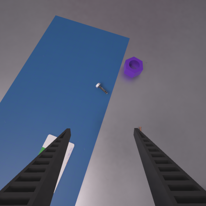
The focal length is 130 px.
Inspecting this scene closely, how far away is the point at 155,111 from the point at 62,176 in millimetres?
221

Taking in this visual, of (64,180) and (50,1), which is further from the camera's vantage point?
(50,1)

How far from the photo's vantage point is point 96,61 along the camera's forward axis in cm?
30.8

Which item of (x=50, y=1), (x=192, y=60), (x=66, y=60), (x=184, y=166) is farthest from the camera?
(x=50, y=1)

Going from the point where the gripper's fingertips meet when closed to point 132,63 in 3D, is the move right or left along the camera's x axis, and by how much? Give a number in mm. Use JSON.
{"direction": "right", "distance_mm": 70}

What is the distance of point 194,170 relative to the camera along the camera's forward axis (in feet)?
0.808

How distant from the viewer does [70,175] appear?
228 mm

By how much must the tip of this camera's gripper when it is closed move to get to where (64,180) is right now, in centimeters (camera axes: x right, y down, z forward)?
(-6.7, 9.8, 5.9)

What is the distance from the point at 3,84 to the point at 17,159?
0.157 meters

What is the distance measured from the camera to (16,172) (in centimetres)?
22.3

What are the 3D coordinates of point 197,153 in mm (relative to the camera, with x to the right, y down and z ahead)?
(188, 101, 256)

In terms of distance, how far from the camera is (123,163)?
24.1 centimetres

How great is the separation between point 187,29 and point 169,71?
15.9cm

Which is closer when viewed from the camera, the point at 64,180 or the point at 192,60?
the point at 64,180

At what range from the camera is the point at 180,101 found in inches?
11.44

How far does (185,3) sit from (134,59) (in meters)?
0.299

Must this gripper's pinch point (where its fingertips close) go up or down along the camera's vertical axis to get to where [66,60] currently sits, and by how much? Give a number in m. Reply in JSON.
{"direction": "up", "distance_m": 0.136}

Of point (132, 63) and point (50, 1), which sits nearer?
point (132, 63)

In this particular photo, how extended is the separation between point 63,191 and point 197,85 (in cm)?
36.3

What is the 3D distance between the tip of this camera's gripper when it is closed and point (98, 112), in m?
0.104

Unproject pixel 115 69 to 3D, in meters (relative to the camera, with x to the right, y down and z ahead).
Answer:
(0.028, -0.079, 0.305)

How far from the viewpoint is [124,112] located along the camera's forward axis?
0.895 feet

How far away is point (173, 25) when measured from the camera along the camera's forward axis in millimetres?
365

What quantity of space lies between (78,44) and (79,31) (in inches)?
1.63

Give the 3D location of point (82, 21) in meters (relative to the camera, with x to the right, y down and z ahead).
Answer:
(-0.056, -0.218, 0.346)

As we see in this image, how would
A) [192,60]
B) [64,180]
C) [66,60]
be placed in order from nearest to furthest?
[64,180], [66,60], [192,60]

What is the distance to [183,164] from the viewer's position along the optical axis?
248 mm
